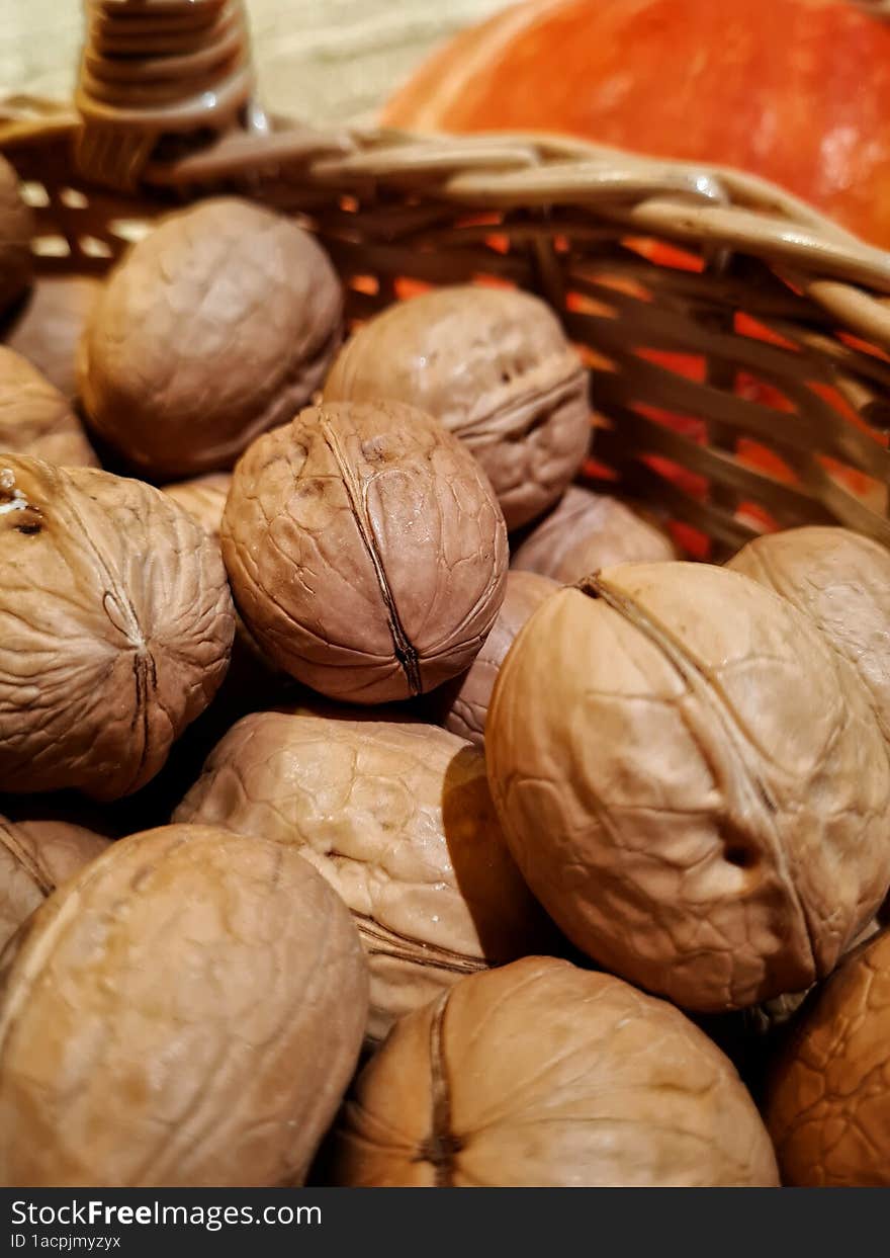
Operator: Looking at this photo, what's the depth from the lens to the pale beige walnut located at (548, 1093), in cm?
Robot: 14.8 centimeters
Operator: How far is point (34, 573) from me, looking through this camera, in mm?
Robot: 167 millimeters
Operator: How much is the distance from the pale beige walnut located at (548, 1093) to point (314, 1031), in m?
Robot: 0.021 meters
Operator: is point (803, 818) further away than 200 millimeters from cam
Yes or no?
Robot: no
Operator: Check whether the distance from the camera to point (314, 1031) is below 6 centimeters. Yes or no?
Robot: no
